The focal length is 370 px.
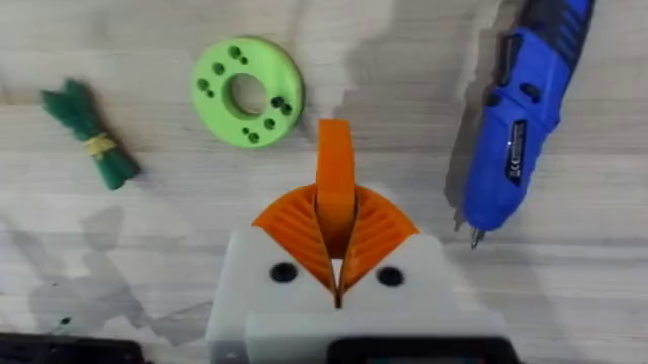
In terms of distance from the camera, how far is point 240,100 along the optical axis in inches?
12.54

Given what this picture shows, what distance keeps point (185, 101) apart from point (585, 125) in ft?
1.105

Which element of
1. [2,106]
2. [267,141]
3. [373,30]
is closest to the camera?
[373,30]

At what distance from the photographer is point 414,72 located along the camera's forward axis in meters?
0.297

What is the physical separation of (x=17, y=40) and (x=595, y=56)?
1.550 ft

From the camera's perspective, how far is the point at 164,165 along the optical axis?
0.354m

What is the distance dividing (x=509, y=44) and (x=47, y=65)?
0.379 m

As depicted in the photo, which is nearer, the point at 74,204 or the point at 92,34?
the point at 92,34

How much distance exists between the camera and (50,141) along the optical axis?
355 millimetres

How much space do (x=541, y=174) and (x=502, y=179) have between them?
6.7cm

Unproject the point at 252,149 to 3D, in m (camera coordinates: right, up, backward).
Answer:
(-0.069, 0.025, -0.338)

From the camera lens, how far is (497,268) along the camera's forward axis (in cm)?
36.0

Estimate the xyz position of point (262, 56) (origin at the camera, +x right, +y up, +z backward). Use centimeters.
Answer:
(-5.1, 9.3, -28.5)

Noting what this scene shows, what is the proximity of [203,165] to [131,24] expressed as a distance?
0.429ft

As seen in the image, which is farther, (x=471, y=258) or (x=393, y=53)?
(x=471, y=258)

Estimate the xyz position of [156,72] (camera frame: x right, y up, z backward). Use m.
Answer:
(-0.148, 0.090, -0.318)

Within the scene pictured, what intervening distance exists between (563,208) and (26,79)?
1.624ft

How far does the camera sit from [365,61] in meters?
0.298

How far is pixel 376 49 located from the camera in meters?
0.293

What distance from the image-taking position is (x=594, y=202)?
1.067ft

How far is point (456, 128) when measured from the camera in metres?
0.312

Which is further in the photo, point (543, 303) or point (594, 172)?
point (543, 303)

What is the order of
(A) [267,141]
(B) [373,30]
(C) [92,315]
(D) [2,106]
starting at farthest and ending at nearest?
(C) [92,315]
(D) [2,106]
(A) [267,141]
(B) [373,30]
